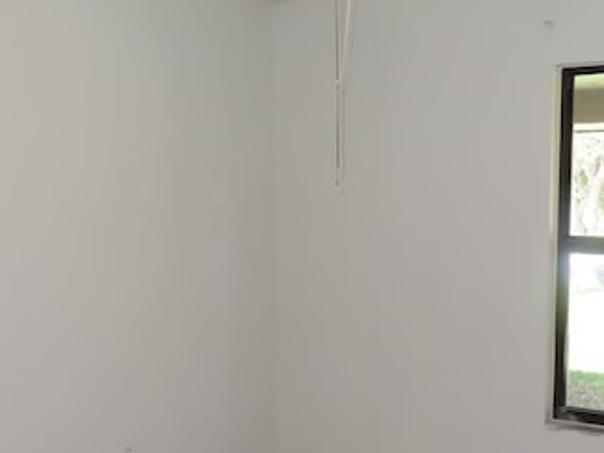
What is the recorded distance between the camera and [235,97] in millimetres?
4070

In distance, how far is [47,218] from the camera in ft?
10.8

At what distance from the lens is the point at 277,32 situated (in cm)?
426

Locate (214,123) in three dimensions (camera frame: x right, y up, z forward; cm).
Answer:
(-39, 47, 397)

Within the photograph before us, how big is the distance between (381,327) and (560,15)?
1.59 metres

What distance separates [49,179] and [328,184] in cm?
133

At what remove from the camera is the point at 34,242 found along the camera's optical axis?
10.7 ft

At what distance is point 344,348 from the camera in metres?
4.05

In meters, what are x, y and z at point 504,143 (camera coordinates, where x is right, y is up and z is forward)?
(0.86, 0.35, 3.53)

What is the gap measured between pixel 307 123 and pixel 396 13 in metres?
0.68

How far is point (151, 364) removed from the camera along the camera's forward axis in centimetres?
368

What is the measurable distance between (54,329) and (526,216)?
194cm

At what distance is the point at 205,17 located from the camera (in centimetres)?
392

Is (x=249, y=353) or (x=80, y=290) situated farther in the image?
(x=249, y=353)

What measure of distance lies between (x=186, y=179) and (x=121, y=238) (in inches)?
17.4

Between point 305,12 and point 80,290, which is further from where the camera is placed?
point 305,12

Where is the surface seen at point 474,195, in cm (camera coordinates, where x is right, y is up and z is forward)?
(75, 13, 361)

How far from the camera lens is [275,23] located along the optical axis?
426 centimetres

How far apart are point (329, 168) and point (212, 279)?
773 mm

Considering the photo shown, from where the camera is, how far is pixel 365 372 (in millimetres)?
3980

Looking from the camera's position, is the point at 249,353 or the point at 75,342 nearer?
the point at 75,342
